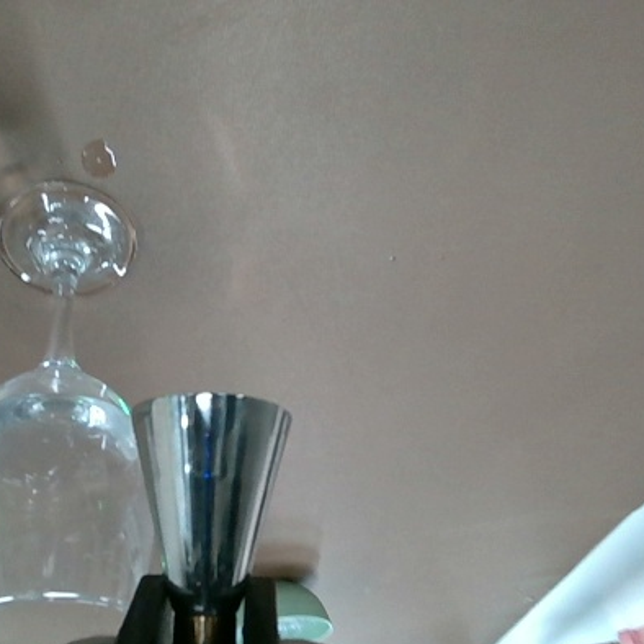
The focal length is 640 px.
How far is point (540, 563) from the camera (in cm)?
83.3
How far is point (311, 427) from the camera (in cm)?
49.1
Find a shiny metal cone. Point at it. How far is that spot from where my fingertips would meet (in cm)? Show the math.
Where the fingertips would meet: at (205, 638), depth ≈ 16.4 cm
Shiny metal cone: at (210, 445), depth ≈ 13.5 cm
Forward = object depth - fingertip depth = 13.5 - 16.4 = -2.9 cm
Right of the fingertips ≈ 0.3 cm
Down from the fingertips ≈ -5.2 cm
Total distance = sqrt(forward^2 + right^2 + down^2) = sqrt((-2.9)^2 + 0.3^2 + (-5.2)^2) = 6.0 cm
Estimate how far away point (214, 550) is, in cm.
13.7
